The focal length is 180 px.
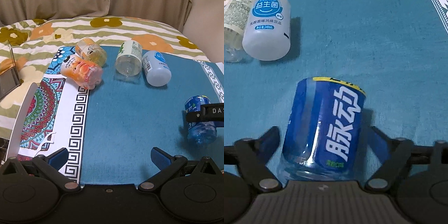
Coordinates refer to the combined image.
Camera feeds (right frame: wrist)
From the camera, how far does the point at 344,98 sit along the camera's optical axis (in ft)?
0.413

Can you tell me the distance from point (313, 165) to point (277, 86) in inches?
5.41

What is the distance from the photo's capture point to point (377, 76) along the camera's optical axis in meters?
0.202

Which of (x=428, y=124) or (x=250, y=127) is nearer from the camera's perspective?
(x=428, y=124)

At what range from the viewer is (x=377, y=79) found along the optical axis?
201 mm

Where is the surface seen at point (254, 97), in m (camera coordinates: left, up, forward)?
(0.105, 0.017, 0.222)

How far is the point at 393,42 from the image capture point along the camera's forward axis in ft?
0.687

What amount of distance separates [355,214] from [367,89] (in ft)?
0.536

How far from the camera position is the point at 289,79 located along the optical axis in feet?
0.721

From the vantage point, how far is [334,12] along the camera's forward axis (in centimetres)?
23.8

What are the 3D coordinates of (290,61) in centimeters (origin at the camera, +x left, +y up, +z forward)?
(5.9, 6.4, 22.7)

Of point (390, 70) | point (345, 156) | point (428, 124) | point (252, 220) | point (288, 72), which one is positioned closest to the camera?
point (252, 220)

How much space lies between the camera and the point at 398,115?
0.186 metres

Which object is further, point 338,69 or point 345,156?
point 338,69

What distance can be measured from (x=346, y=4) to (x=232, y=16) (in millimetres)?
167

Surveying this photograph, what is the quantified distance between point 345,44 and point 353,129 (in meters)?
0.134

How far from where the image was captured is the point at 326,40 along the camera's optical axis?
0.227m
